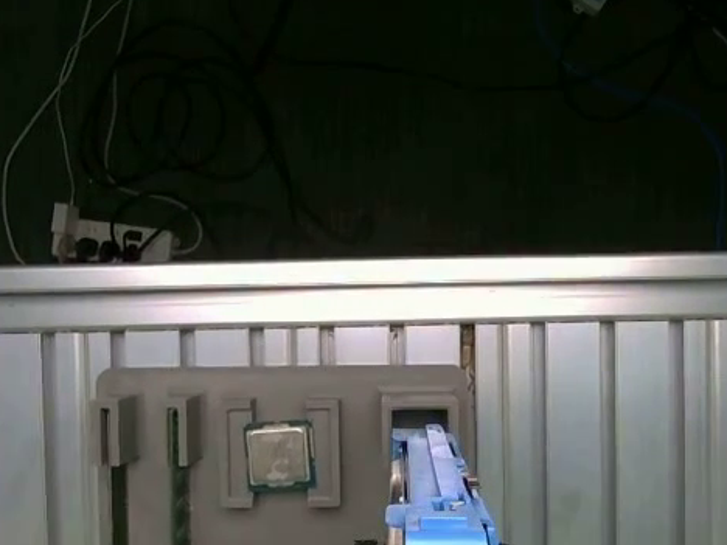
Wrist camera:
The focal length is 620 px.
Prompt: Give a pixel on a square silver processor chip, and its distance along the optical axis in inches.
Response: (278, 455), 13 inches

